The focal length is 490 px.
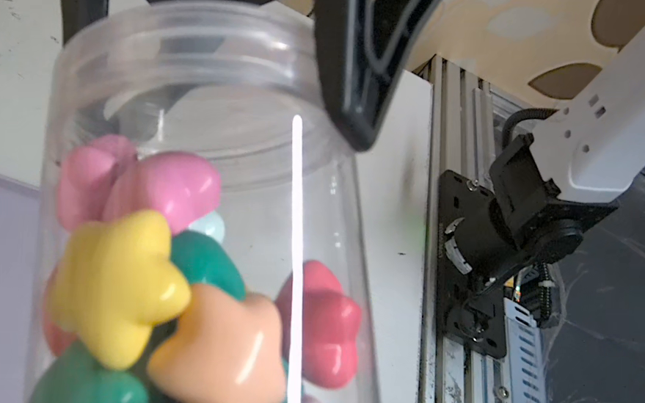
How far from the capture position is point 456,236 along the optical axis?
0.550 m

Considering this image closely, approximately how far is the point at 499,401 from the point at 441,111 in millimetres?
342

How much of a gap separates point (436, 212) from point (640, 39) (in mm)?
247

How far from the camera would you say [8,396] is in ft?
0.955

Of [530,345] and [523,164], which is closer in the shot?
[523,164]

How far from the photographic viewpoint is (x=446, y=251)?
55.4cm

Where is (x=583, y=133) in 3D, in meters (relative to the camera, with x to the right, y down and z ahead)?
(0.187, -0.049, 0.427)

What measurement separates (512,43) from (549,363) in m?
0.399

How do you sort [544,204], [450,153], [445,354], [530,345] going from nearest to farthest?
[544,204] → [445,354] → [530,345] → [450,153]

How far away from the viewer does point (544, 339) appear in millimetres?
568

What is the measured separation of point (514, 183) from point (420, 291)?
127 mm

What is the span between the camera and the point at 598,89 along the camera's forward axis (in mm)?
417

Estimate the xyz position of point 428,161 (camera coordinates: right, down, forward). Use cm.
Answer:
(11.6, -4.5, 63.3)

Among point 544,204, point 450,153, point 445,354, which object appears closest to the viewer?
point 544,204

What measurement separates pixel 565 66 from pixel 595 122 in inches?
15.17

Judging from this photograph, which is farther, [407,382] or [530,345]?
[530,345]

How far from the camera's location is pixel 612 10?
2.296ft

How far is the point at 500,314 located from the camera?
544mm

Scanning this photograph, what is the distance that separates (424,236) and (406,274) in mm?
58

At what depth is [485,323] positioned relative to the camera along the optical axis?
1.723 ft

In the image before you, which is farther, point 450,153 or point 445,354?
point 450,153

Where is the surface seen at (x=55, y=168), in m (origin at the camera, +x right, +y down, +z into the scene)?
(-0.048, -0.006, 0.081)

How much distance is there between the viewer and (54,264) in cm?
7.4
